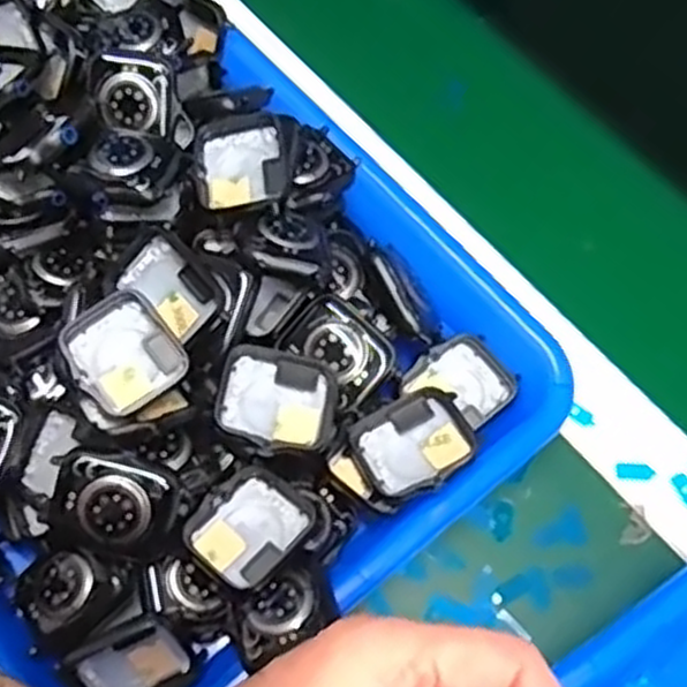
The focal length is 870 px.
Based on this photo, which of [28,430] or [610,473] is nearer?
[28,430]

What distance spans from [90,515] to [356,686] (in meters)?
0.122

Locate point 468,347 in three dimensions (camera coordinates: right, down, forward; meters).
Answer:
(0.052, 0.002, 0.374)

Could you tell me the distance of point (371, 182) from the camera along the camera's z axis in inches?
15.16

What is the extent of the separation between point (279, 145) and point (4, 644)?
0.724 feet

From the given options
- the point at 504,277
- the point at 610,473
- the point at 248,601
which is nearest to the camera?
the point at 248,601

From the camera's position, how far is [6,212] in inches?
13.34

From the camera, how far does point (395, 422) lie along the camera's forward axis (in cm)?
34.5

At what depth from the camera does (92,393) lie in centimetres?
31.3

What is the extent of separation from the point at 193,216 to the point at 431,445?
0.436 feet

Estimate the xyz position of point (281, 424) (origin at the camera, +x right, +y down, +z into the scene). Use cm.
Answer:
(-2.3, 3.1, 32.3)

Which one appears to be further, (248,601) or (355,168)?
(355,168)

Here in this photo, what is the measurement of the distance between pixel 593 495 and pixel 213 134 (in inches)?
8.47

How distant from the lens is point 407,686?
8.95 inches

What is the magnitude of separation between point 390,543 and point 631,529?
4.06 inches

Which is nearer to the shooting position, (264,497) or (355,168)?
(264,497)

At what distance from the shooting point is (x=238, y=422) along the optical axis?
0.316 m

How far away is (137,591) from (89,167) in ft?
0.533

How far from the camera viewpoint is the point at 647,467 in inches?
14.62

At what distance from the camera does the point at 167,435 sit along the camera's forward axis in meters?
0.319

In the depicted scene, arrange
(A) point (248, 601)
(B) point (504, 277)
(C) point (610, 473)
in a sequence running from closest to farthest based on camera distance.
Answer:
(A) point (248, 601), (C) point (610, 473), (B) point (504, 277)

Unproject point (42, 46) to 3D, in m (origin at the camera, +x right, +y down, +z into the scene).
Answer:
(-0.130, -0.127, 0.373)

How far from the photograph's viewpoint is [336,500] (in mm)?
340
